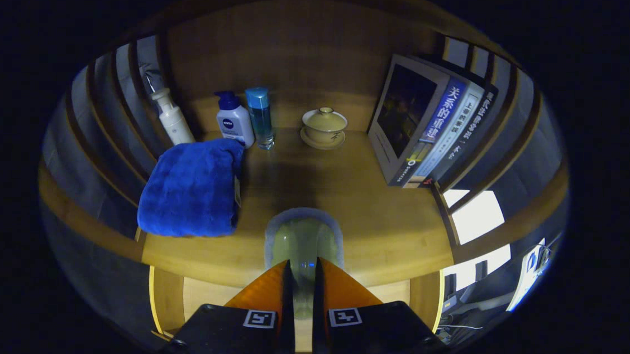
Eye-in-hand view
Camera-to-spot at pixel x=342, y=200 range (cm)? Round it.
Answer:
roughly 29 centimetres
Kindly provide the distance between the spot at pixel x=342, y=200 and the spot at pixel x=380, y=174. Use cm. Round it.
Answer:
roughly 11 centimetres
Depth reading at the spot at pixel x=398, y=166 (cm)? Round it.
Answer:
roughly 29 centimetres
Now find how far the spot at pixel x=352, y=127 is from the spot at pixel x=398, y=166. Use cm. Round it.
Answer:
roughly 18 centimetres
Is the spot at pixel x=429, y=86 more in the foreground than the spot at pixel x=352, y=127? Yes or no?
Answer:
yes
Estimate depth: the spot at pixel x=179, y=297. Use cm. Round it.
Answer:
roughly 22 centimetres
